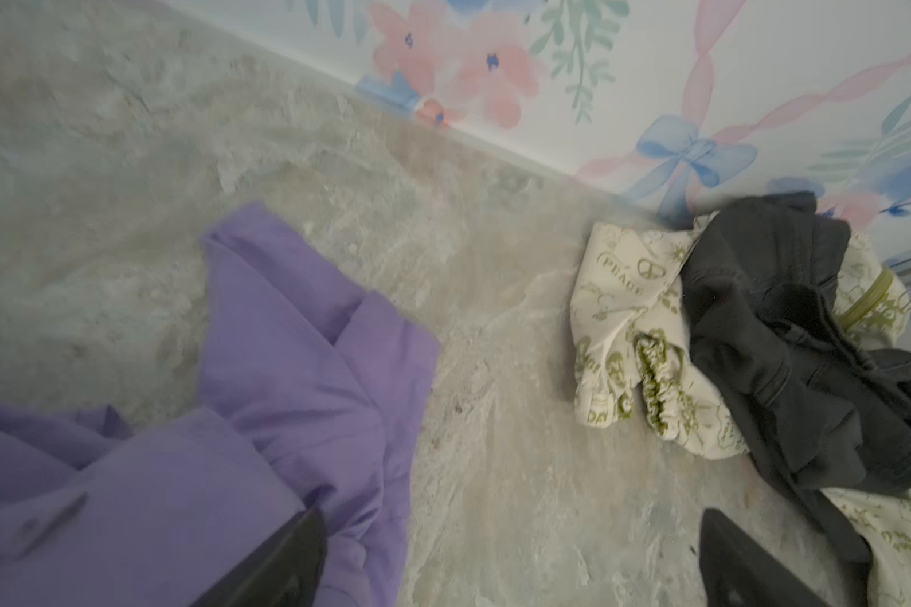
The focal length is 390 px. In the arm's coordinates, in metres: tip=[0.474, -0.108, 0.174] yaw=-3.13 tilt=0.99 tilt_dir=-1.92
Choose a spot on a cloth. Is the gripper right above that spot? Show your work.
Cloth: at (300, 374)
Spot straight below the gripper: (379, 517)
Error right in the image ~ -0.052 m
Error up in the image ~ 0.067 m
Image right, in the arm's axes = (cos(yaw), sin(yaw)) = (cos(-3.13), sin(-3.13)) = (-1.000, -0.012)
Image up, in the arm's axes = (-sin(yaw), cos(yaw)) = (0.012, -1.000)
Move = error right * image right + error up * image up = -0.052 * (-1.000, -0.012) + 0.067 * (0.012, -1.000) = (0.053, -0.066) m
New position = tip + move = (0.474, -0.108) + (0.053, -0.066) = (0.527, -0.174) m
Distance to move = sqrt(0.053**2 + (-0.066)**2) = 0.085 m
Lined up (within 0.02 m)? 0.085 >= 0.02, so no
